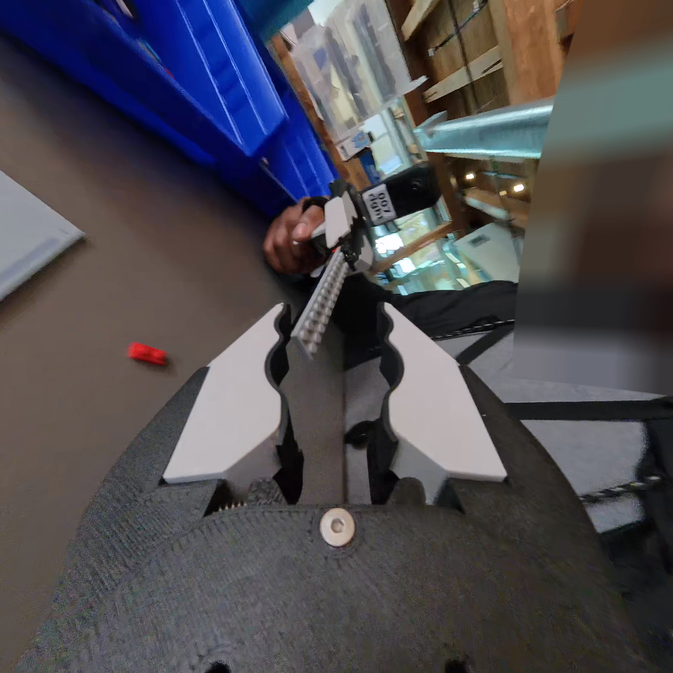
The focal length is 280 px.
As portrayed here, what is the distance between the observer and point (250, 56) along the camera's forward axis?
0.284 metres

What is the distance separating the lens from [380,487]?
0.269m

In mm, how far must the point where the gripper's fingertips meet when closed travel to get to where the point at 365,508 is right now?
111

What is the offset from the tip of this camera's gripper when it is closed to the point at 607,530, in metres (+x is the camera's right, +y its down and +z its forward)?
(0.182, 0.147, 0.038)

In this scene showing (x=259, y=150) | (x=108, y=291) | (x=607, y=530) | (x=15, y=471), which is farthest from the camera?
(x=259, y=150)

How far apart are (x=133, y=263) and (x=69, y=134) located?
0.287 ft

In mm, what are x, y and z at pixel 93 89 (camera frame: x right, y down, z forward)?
(-169, -172, 197)

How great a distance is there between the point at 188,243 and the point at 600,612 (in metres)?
0.268

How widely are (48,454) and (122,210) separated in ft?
0.491

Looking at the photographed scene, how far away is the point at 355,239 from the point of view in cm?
28.3

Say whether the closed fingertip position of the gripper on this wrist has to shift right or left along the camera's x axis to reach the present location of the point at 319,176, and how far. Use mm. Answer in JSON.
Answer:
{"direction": "left", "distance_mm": 30}

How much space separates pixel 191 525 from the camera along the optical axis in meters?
0.051

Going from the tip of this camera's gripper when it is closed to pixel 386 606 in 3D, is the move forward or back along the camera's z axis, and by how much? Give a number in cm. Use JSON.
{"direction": "back", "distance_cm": 11.1}

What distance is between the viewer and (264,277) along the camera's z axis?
0.320 m

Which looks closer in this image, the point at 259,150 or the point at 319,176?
the point at 259,150

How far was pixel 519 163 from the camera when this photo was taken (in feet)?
14.229

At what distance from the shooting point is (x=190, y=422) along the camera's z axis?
0.244 feet

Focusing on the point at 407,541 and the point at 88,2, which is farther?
the point at 88,2

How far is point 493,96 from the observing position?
13.594 ft

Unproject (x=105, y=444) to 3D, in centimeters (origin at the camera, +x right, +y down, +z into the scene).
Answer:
(-9.6, 4.5, 11.7)

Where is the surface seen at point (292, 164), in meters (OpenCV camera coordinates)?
(-0.079, -0.312, 0.511)

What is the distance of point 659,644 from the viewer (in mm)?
165

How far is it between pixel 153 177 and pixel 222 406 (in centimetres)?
23.3

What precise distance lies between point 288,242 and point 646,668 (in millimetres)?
315

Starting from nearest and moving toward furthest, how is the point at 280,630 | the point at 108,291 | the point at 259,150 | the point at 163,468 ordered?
the point at 280,630
the point at 163,468
the point at 108,291
the point at 259,150

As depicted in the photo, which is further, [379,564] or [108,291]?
[108,291]

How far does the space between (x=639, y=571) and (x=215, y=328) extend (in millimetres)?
319
